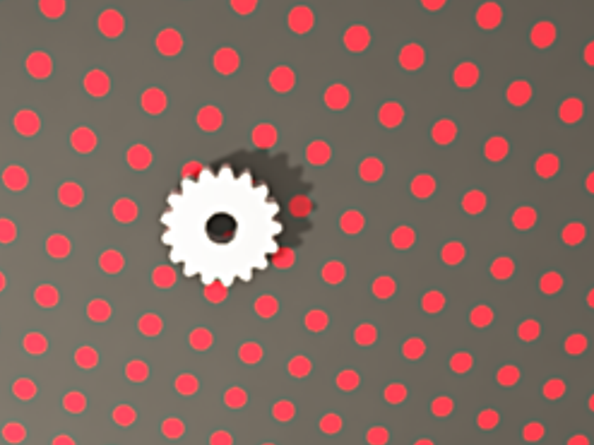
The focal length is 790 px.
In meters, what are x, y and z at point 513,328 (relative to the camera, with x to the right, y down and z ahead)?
(0.111, 0.055, 0.413)

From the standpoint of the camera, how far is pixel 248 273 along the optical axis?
1.237 feet

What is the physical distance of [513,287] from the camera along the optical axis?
0.41 meters

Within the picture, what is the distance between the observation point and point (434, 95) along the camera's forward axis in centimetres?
38.2

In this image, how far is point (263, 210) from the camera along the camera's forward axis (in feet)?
1.22

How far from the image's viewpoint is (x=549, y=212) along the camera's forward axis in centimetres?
40.0

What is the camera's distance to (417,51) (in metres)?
0.38

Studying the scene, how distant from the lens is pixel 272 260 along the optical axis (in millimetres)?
394

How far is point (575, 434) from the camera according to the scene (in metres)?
0.43
